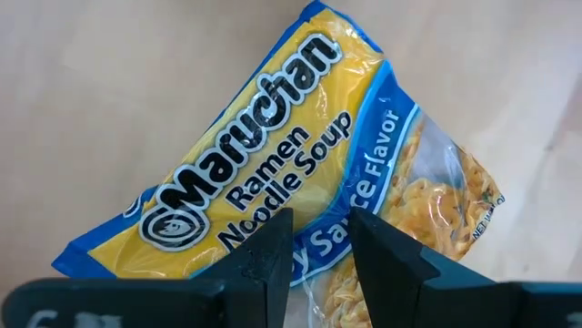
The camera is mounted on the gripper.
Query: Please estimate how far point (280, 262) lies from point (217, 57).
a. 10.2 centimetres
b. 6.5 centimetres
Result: a.
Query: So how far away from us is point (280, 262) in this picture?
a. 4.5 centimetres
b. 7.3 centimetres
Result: b.
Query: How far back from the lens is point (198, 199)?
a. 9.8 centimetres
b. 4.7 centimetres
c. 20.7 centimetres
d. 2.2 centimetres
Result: a.
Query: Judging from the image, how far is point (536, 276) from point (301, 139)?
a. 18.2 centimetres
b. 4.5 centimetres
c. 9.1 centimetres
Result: a.
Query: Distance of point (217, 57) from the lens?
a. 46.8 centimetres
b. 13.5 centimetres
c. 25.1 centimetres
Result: b.
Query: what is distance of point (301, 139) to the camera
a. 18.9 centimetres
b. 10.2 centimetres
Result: b.
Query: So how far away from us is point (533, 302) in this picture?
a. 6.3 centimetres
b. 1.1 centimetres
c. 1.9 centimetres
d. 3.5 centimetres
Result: d.
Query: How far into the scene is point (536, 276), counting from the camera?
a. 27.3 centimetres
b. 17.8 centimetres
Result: b.
